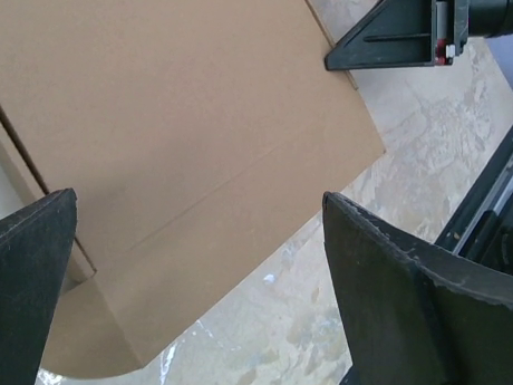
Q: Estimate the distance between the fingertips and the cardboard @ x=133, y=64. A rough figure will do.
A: The fingertips are 14cm from the cardboard @ x=133, y=64.
